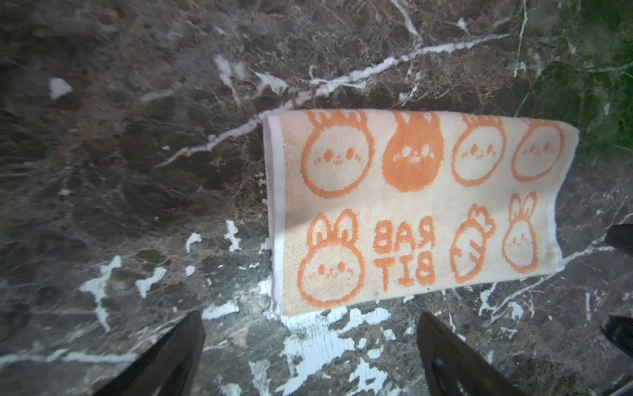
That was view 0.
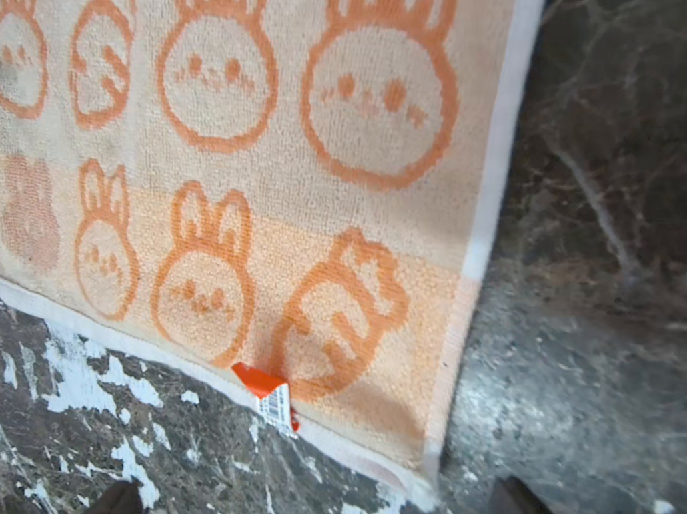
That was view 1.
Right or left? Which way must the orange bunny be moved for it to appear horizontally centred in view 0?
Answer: Left
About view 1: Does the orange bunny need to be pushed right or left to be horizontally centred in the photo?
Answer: Right
